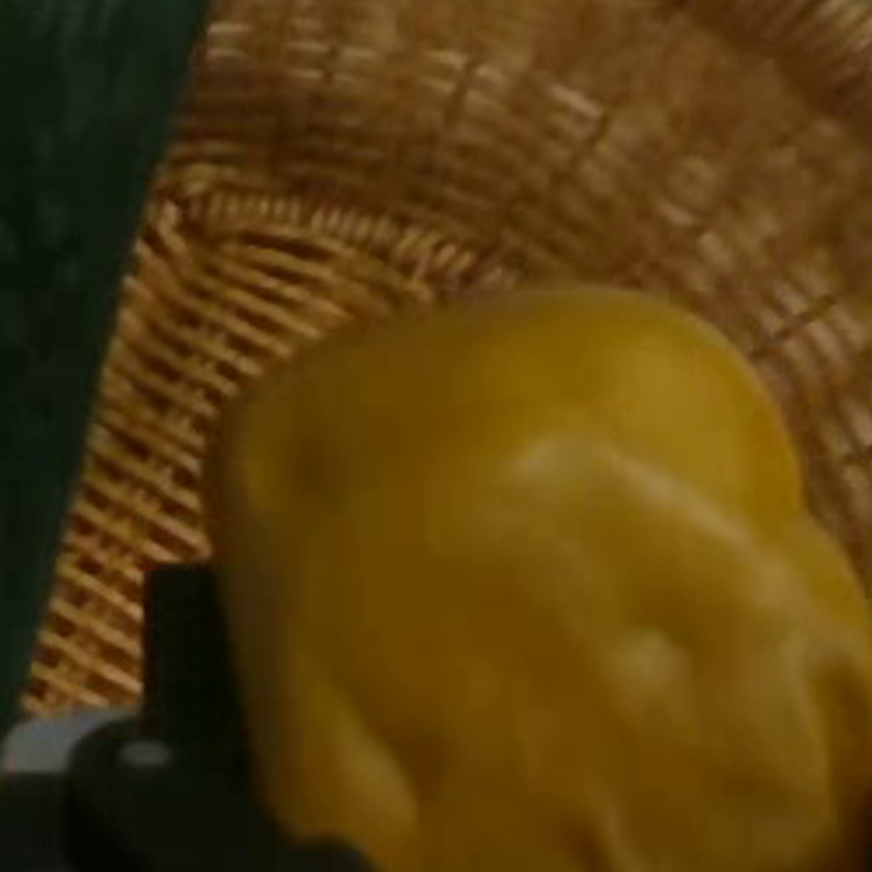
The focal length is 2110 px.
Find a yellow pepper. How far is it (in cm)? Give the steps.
Location: (551, 639)
Edges: (248, 700), (868, 612)
Size in pixels = √((868 - 248)² + (700 - 612)²) = 626 px
Actual size ≈ 4.3 cm
Distance = focal length · actual size / size in pixels = 2110 · 4.3 / 626 = 14.5 cm
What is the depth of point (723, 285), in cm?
33.3
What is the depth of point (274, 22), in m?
0.34
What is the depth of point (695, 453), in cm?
14.7
